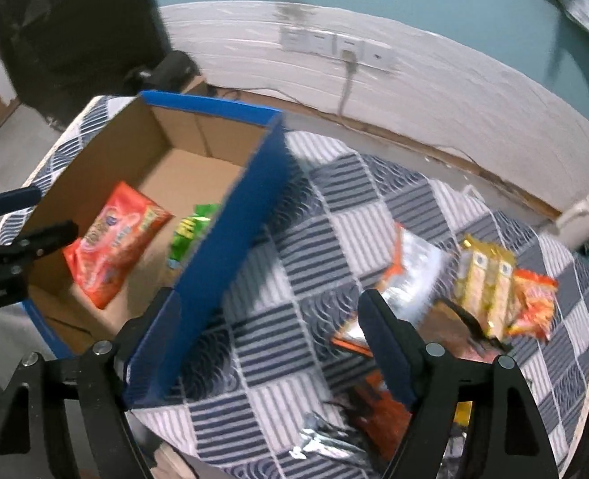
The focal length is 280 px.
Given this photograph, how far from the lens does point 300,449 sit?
0.688 ft

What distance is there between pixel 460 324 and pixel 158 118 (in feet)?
1.500

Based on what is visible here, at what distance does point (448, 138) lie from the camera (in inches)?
29.31

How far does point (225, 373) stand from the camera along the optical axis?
0.798ft

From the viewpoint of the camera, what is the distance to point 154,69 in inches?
30.60

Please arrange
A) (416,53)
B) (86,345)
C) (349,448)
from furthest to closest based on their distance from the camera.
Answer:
(416,53)
(86,345)
(349,448)

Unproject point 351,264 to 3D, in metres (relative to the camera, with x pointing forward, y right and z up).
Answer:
(0.298, 0.063, -0.027)

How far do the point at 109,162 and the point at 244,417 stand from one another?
13.87 inches

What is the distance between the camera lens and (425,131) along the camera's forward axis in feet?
2.522

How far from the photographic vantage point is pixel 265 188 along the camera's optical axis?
0.279 metres

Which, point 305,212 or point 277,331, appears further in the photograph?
point 305,212

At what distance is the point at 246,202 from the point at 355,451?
0.837ft

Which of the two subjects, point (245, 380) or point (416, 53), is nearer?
point (245, 380)

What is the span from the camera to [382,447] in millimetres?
177

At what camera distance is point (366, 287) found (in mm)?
290

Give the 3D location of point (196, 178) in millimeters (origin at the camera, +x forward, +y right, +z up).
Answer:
(361, -136, 85)

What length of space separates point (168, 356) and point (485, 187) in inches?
39.30
